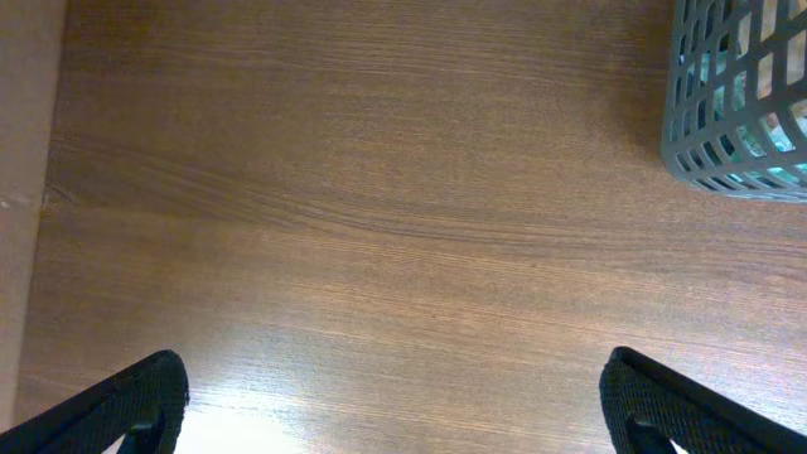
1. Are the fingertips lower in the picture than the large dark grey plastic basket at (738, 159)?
yes
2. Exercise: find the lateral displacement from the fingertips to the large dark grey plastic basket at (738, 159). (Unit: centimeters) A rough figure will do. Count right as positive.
21
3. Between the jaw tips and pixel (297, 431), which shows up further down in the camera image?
pixel (297, 431)
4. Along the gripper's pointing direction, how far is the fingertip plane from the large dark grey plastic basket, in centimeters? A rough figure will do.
18
